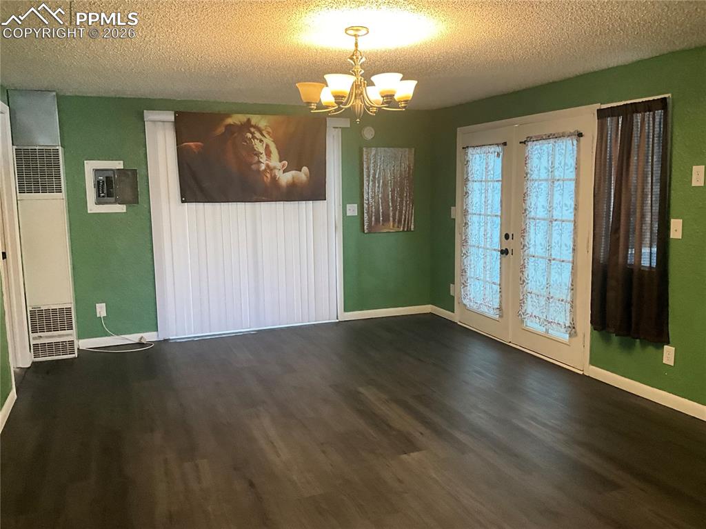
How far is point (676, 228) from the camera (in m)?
3.891
